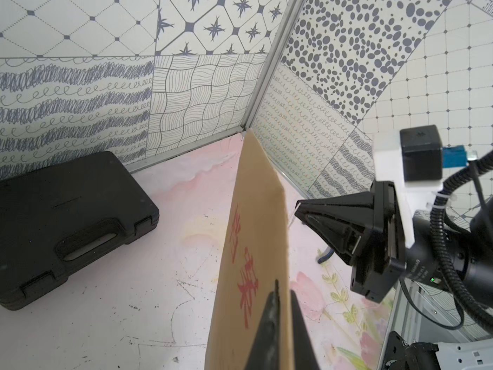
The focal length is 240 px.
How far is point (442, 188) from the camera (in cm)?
18.5
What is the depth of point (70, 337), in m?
0.36
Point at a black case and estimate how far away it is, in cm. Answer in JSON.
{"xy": [25, 220], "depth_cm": 37.4}
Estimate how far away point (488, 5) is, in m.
0.47
